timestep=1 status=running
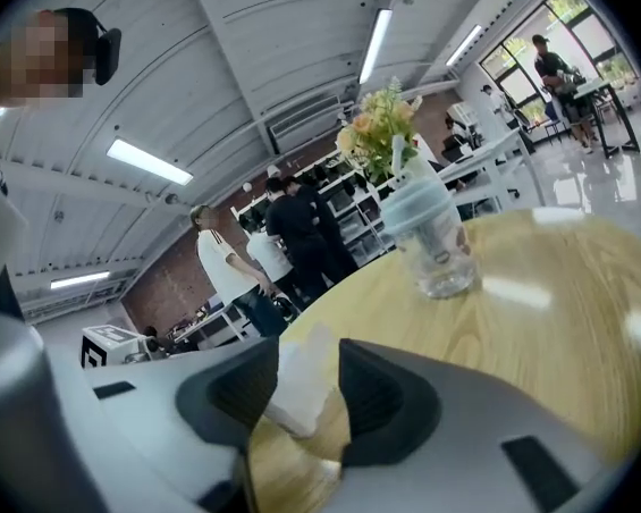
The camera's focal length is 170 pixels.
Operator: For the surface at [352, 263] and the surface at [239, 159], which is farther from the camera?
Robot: That would be the surface at [239, 159].
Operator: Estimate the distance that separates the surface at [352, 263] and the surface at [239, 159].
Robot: My estimate is 9.0 feet.
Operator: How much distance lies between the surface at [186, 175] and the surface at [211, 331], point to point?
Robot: About 9.9 feet.
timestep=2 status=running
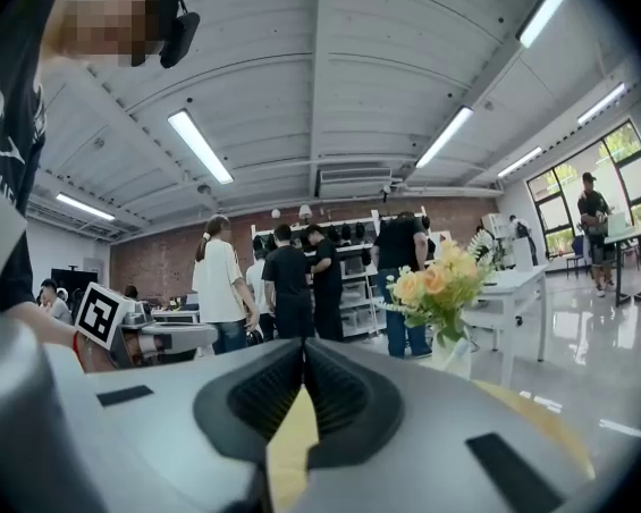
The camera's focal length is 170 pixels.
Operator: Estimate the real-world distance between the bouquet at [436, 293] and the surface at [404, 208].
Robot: About 12.6 feet.
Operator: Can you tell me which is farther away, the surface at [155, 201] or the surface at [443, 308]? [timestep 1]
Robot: the surface at [155, 201]
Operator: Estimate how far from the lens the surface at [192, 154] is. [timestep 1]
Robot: Depth: 6.1 feet.
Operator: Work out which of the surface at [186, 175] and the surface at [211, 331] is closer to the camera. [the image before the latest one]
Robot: The surface at [186, 175], by the look of it.
